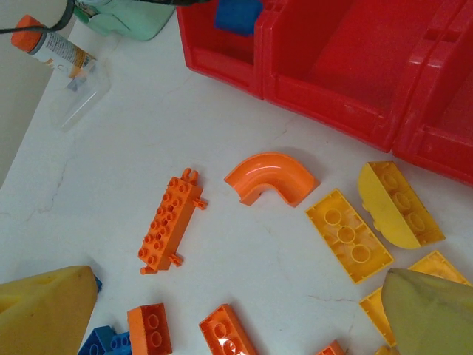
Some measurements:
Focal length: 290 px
[request] Moving the gripper left: does that take it away from the upturned yellow brick located at (347, 234)? Reply YES or NO.
[reply] YES
[request] As the image shows it, is the orange arch left or right of the upturned yellow brick located at (347, 234)?
[reply] left
[request] Starting at the upturned yellow brick located at (347, 234) in the picture, would you move down or up to reach the orange arch?
[reply] up
[request] Would 16 centimetres of travel straight ahead put the fingertips further forward than the upturned yellow brick located at (347, 234)? Reply YES or NO.
[reply] YES
